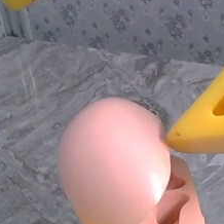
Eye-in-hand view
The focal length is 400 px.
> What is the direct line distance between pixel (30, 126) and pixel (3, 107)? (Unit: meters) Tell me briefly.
Taking depth into account, pixel (30, 126) and pixel (3, 107) are 0.074 m apart.
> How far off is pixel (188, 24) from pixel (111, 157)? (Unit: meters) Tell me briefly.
The straight-line distance between pixel (111, 157) and pixel (188, 24) is 0.721 m.
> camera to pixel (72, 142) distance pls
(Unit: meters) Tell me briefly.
From the lens, pixel (72, 142) is about 0.074 m away.
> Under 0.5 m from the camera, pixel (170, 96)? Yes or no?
no
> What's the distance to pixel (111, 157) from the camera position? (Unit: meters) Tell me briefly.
Along the camera's viewing axis, pixel (111, 157) is 0.069 m out.
